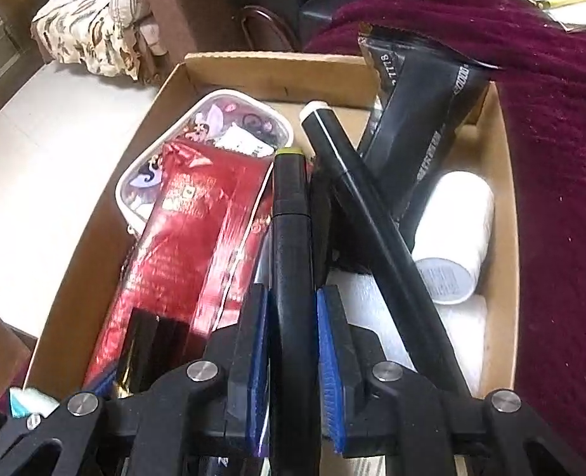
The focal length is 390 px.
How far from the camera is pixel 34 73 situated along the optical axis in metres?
2.180

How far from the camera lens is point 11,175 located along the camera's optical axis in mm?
1638

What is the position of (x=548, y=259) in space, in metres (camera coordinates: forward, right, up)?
(0.174, 0.134, -0.015)

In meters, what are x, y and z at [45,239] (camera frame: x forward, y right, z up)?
(1.357, -1.004, -0.031)

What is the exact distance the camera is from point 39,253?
1327 millimetres

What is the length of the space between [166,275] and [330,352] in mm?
89

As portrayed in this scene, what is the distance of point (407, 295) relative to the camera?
0.465 ft

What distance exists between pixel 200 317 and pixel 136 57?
145.6 cm

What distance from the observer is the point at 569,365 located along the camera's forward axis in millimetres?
147

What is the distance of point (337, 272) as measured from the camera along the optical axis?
17.0 cm

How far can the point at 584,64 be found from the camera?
220 millimetres

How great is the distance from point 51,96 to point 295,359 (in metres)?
2.459

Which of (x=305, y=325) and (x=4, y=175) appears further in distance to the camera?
(x=4, y=175)

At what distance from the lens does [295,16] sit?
101.3cm

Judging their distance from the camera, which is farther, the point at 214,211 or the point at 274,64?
the point at 274,64

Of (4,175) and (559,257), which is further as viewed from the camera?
(4,175)

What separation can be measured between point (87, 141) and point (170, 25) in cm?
76.2

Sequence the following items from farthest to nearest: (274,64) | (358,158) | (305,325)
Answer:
(274,64) > (358,158) > (305,325)

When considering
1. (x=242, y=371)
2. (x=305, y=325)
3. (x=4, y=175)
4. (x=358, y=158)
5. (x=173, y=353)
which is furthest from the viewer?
(x=4, y=175)

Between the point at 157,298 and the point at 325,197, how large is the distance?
3.17 inches

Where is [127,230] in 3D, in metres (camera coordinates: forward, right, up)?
(0.214, -0.097, 0.003)

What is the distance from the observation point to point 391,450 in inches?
2.75

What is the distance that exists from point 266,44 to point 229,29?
0.141 m
